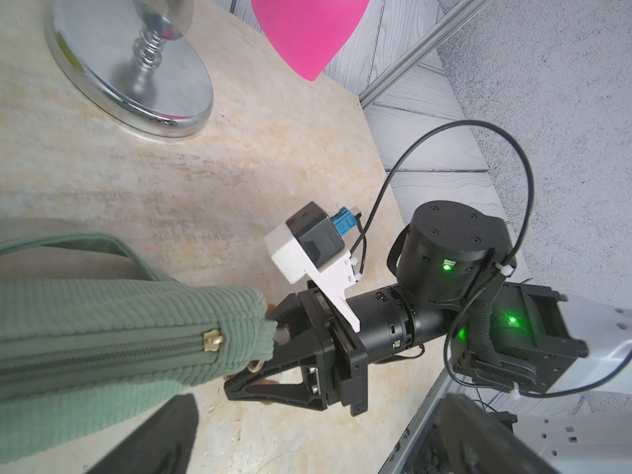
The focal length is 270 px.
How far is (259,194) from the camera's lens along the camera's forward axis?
1.171 feet

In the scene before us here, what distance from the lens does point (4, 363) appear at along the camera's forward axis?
0.09 metres

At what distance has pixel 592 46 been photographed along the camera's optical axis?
0.53 m

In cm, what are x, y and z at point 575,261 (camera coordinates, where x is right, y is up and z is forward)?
(52.4, -4.7, 54.8)

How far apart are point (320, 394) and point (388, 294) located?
0.09m

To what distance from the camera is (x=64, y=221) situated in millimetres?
196

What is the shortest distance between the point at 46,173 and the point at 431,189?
0.70 metres

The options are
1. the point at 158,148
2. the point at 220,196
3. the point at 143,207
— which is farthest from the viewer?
the point at 220,196

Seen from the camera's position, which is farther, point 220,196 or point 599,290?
point 599,290

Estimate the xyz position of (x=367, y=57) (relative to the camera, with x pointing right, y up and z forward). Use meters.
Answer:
(0.123, 0.399, 0.654)

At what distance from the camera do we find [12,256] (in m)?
0.17

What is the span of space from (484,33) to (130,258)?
80.7cm

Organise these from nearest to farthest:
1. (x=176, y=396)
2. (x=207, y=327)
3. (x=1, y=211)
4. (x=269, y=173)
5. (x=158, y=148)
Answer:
(x=176, y=396) → (x=207, y=327) → (x=1, y=211) → (x=158, y=148) → (x=269, y=173)

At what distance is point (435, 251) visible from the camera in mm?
170

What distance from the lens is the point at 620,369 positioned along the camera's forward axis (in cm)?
18.6

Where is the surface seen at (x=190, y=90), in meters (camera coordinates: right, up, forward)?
(-0.142, 0.154, 0.303)

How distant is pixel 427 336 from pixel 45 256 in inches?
11.46

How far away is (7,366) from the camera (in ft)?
0.30

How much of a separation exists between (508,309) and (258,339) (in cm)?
19.1

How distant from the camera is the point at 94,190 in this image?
218 mm

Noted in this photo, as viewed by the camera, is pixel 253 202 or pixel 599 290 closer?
pixel 253 202

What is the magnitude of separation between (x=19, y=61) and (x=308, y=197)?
32.4 cm

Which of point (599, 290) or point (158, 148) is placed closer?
point (158, 148)
